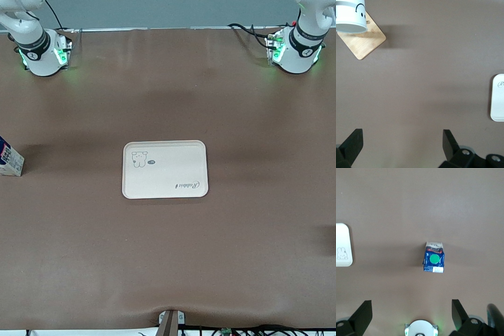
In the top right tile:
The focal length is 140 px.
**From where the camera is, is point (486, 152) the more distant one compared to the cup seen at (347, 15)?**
yes

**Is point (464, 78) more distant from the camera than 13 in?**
yes

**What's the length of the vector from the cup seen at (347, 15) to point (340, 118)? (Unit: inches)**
I'd say 19.9 in.

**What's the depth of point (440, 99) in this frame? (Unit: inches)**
It's 25.1 in away.

